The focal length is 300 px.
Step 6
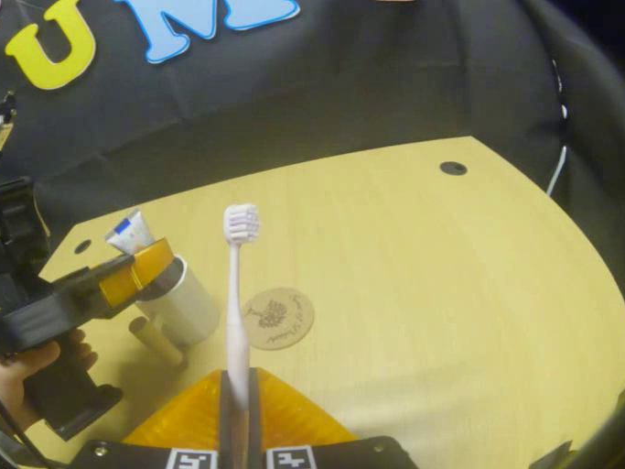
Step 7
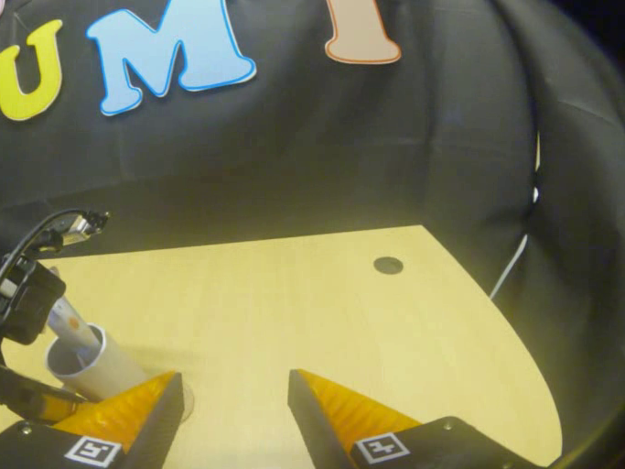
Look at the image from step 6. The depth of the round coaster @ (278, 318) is 325 mm.
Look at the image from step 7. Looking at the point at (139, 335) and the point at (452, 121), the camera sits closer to the point at (139, 335).
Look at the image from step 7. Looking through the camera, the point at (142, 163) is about 523 mm away.
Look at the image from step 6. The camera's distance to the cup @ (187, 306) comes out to 279 mm.
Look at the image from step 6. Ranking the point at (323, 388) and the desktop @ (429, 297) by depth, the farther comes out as the desktop @ (429, 297).
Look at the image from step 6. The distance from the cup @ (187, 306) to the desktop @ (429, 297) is 272 mm.
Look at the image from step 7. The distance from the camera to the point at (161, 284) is 482 mm.
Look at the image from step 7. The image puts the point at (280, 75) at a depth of 454 mm.
